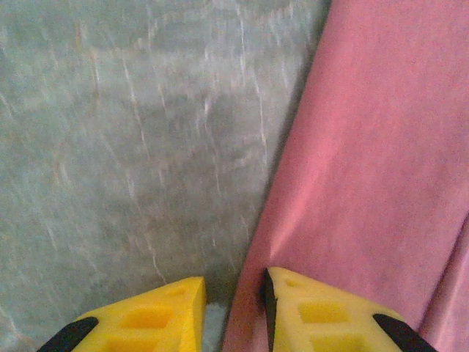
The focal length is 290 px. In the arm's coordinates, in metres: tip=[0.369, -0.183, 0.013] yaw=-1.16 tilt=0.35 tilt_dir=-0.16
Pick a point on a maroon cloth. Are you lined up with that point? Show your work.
Maroon cloth: pixel (365, 213)
Going straight down, the gripper lands at: (234, 283)
Error right in the image ~ 0.044 m
Error up in the image ~ 0.021 m
Image right, in the arm's axes = (cos(yaw), sin(yaw)) = (cos(-1.16), sin(-1.16)) = (0.399, -0.917)
Image up, in the arm's axes = (-sin(yaw), cos(yaw)) = (0.917, 0.399)
Move = error right * image right + error up * image up = 0.044 * (0.399, -0.917) + 0.021 * (0.917, 0.399) = (0.037, -0.032) m
New position = tip + move = (0.369, -0.183) + (0.037, -0.032) = (0.406, -0.215) m
Distance to move = sqrt(0.037**2 + (-0.032)**2) = 0.049 m
Lined up (within 0.02 m)? 0.049 >= 0.02, so no
